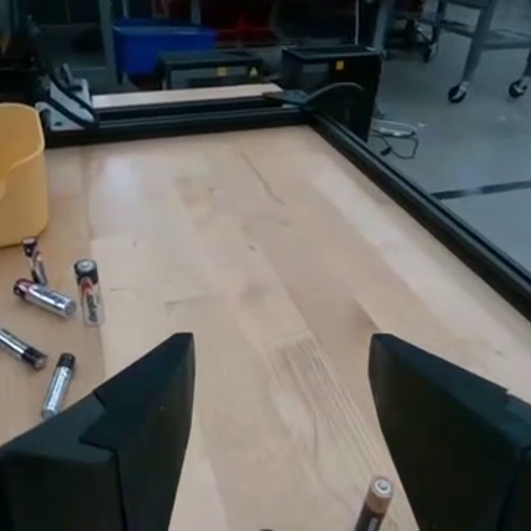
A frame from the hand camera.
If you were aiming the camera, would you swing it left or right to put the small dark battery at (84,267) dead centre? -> Left.
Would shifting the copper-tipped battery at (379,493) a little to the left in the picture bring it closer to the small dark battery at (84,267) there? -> Yes.
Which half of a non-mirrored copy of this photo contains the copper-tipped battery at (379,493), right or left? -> Right.
